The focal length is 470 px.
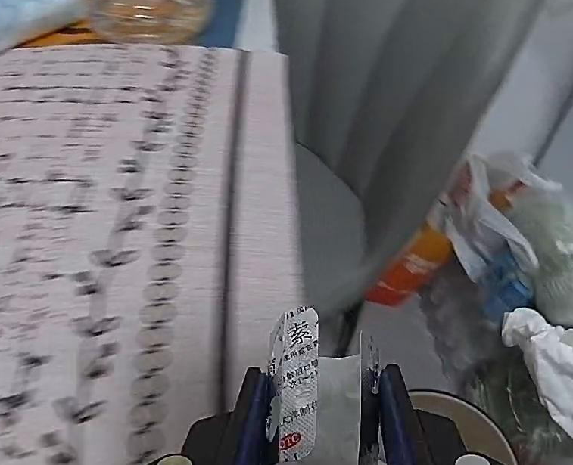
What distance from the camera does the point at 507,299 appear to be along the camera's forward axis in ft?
2.730

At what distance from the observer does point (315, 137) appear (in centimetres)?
79.9

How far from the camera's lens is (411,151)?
58.0cm

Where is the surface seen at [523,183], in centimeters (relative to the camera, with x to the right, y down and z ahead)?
(48.9, -10.9, 87.6)

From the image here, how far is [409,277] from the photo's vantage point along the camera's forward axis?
1067 millimetres

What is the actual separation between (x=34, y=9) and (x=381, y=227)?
50.4cm

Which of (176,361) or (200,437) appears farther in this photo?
(176,361)

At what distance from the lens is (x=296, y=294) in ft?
0.716

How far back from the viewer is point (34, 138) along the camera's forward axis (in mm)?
268

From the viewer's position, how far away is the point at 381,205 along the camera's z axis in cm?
64.9

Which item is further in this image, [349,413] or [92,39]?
[92,39]

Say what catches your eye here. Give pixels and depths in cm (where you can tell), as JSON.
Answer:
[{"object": "crumpled silver medicine wrapper", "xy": [317, 407], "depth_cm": 10.4}, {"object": "round bin", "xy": [461, 423]}]

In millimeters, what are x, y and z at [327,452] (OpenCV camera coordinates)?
(9, 51, 100)

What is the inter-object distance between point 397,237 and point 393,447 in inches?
20.85

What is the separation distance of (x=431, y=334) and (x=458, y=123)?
0.753 metres

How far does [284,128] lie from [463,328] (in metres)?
0.817

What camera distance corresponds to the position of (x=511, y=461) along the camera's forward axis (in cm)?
47.9
